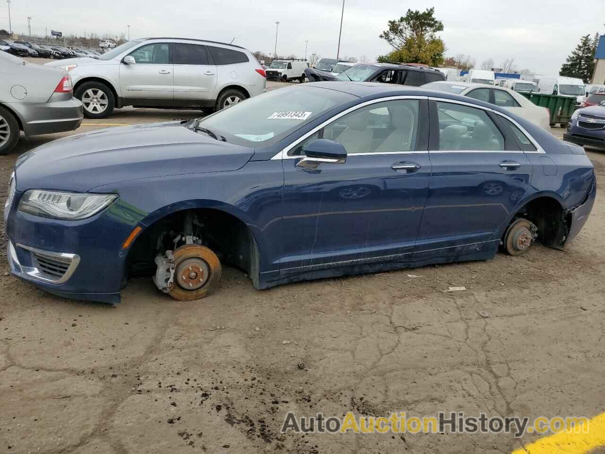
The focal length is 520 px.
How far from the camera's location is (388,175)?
392cm

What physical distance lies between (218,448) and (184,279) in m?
1.45

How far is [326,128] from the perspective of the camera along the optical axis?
12.4 feet

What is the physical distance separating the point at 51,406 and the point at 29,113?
5.76 meters

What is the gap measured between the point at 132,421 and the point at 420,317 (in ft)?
7.01

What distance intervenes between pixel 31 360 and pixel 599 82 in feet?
217

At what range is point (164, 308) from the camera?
3.55 meters

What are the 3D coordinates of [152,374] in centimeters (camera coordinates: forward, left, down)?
(285, 82, 81)

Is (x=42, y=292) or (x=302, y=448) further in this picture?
(x=42, y=292)

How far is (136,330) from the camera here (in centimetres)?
325

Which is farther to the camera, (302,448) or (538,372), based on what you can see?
(538,372)

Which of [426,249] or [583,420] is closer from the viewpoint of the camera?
[583,420]

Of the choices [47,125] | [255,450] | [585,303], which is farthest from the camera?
[47,125]

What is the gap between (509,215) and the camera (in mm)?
4656

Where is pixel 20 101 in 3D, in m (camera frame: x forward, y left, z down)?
(7.06, 3.80, -1.69)

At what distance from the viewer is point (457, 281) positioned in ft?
14.6

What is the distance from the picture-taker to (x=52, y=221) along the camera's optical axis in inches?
122

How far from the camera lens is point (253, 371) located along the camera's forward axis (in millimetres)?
2973

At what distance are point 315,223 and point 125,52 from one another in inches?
356

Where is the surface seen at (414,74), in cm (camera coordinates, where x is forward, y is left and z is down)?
(1442, -308, -419)

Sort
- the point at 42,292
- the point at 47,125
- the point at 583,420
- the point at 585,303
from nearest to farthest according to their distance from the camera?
the point at 583,420 < the point at 42,292 < the point at 585,303 < the point at 47,125

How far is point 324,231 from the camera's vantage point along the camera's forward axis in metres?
3.78

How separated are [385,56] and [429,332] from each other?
5715cm
